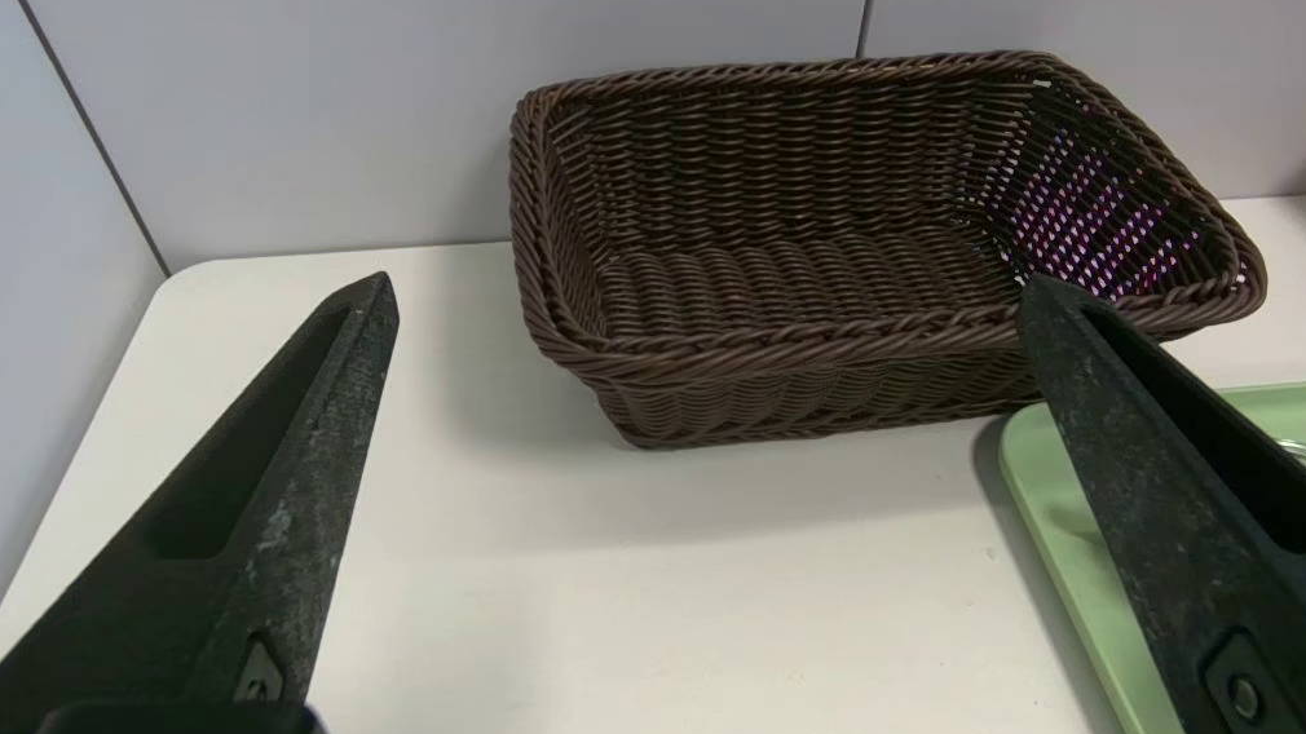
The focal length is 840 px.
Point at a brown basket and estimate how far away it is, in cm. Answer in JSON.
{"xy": [848, 247], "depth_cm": 47.9}
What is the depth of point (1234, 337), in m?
0.433
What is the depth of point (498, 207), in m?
0.490
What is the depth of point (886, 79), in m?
0.433
